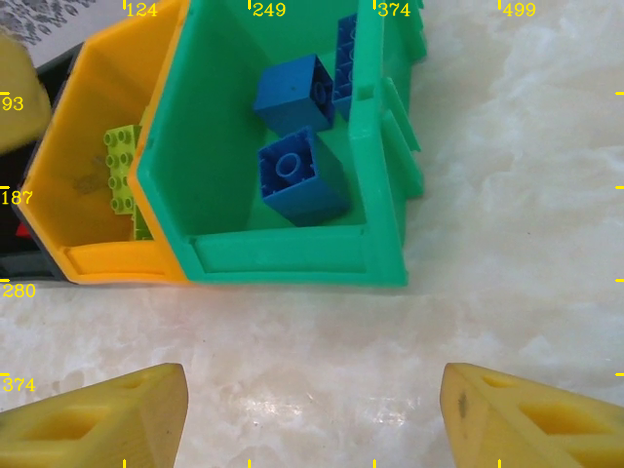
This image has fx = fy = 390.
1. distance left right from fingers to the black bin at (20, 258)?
It's 22.9 cm left.
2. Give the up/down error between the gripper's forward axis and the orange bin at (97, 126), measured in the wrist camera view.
Approximately 2.4 cm up.
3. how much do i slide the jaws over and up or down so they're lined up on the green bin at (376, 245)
Just 2.5 cm right and 0.5 cm up.
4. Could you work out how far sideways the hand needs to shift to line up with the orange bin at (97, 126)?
Probably 16.1 cm left.
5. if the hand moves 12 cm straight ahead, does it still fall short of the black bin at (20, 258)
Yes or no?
yes
